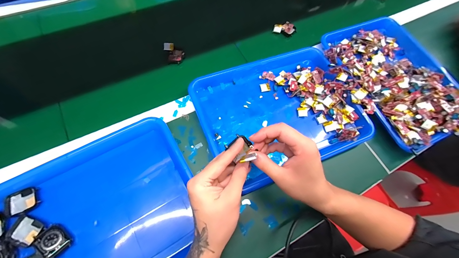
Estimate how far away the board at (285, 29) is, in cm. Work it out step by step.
Opposite edges: (273, 29), (296, 28)
True size ≈ 6.3 cm
Size in the image = √((296 − 273)² + (29 − 28)²) = 23 px
Focal length ≈ 200 px
Depth = focal length × true size / size in the image = 200 × 6.3 / 23 = 54.8 cm
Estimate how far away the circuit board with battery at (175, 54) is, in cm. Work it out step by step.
Opposite edges: (173, 43), (173, 63)
True size ≈ 4.9 cm
Size in the image = 63 − 43 = 20 px
Depth = focal length × true size / size in the image = 200 × 4.9 / 20 = 49.0 cm
